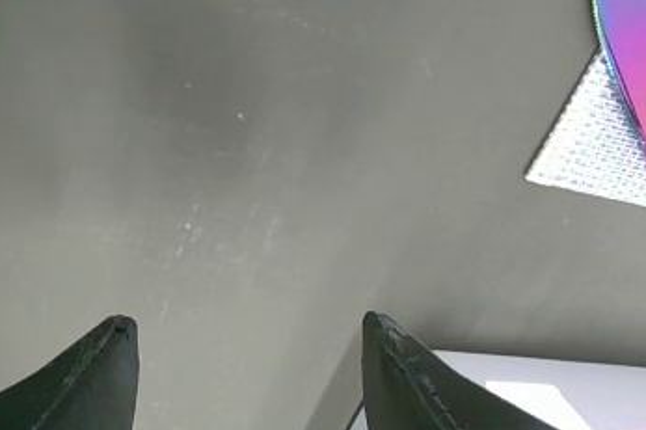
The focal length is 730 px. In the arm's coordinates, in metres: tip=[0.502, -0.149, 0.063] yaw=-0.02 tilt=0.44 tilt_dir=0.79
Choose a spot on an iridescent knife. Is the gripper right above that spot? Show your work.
Iridescent knife: pixel (639, 49)
Spot straight below the gripper: (198, 233)
Gap right in the picture: about 0.115 m
Gap up in the picture: about 0.038 m
Picture right, in the arm's axes = (cos(yaw), sin(yaw)) = (cos(-0.02), sin(-0.02)) = (1.000, -0.020)
Picture up, in the arm's axes = (-sin(yaw), cos(yaw)) = (0.020, 1.000)
Move = gap right * picture right + gap up * picture up = 0.115 * (1.000, -0.020) + 0.038 * (0.020, 1.000) = (0.116, 0.036) m
Target = tip + move = (0.502, -0.149) + (0.116, 0.036) = (0.618, -0.113) m
Distance to move = sqrt(0.116^2 + 0.036^2) = 0.121 m
Lined up (within 0.02 m)? 0.121 >= 0.02, so no
